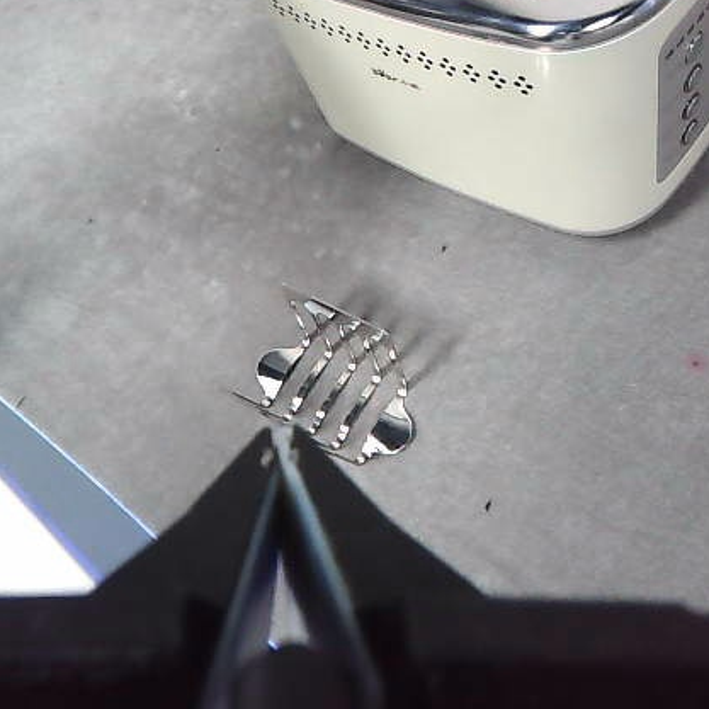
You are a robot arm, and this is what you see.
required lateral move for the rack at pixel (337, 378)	right
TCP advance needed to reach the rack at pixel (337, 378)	323 mm
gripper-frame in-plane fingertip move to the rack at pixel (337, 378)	34 mm to the right / 148 mm down
